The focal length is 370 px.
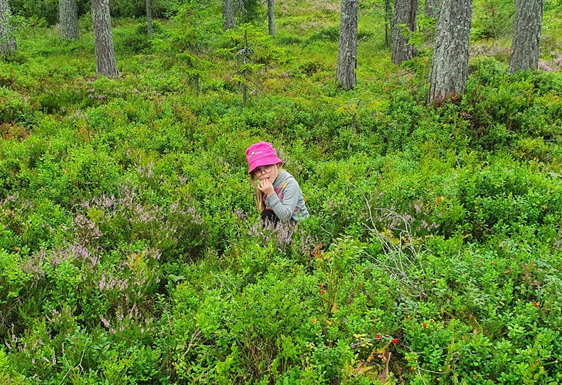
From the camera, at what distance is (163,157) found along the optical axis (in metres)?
6.89

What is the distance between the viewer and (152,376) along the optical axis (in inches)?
109

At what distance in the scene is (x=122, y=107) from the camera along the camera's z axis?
9.85 meters

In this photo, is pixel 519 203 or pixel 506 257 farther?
pixel 519 203

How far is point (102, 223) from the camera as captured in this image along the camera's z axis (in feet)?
15.1

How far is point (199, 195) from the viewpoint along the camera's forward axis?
18.7ft

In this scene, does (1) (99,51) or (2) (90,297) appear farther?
(1) (99,51)

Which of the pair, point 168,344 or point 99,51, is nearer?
point 168,344

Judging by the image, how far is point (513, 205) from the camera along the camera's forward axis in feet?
15.6

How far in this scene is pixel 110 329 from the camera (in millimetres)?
3090

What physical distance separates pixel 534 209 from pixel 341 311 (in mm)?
3251

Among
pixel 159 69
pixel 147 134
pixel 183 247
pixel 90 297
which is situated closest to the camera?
pixel 90 297

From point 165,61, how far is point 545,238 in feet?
32.9

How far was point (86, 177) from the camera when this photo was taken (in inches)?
229

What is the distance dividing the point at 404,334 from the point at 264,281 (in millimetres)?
1262

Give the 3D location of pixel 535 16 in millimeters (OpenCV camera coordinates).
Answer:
(7464, -5166, 10766)

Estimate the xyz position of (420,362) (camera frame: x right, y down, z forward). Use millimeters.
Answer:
(1051, 1281, 2768)

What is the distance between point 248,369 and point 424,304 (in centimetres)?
151

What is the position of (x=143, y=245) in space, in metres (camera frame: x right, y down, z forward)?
(-1.59, 0.61, 4.24)

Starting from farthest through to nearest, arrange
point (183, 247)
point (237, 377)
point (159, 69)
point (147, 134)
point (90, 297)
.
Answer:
point (159, 69) → point (147, 134) → point (183, 247) → point (90, 297) → point (237, 377)

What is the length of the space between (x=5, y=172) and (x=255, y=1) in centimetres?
2570

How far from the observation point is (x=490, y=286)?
3.18 metres

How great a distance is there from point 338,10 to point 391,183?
36.2 meters
